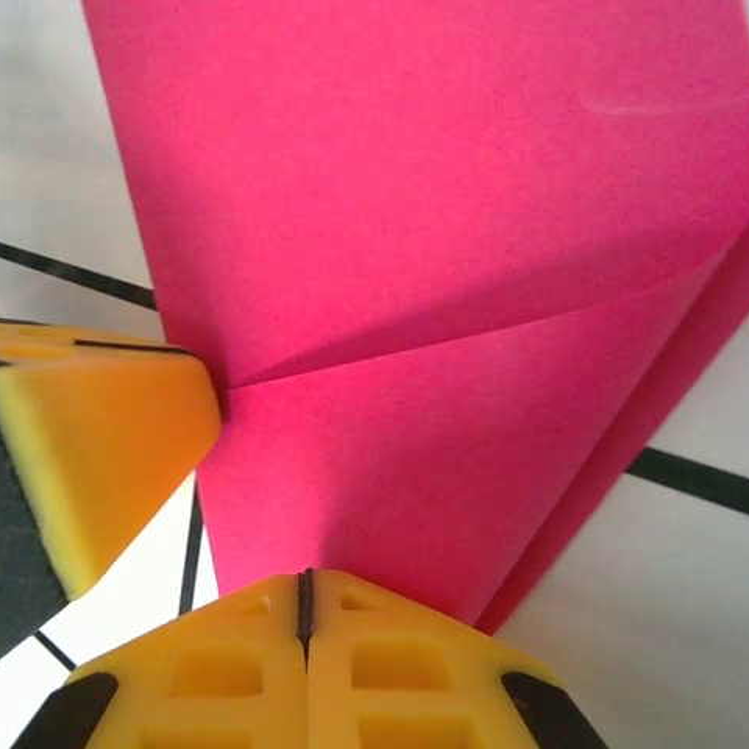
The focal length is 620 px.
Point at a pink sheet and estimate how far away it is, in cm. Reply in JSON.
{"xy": [457, 237], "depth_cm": 8.2}
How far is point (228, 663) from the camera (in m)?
0.07
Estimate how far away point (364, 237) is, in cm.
9.0
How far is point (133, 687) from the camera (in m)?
0.06
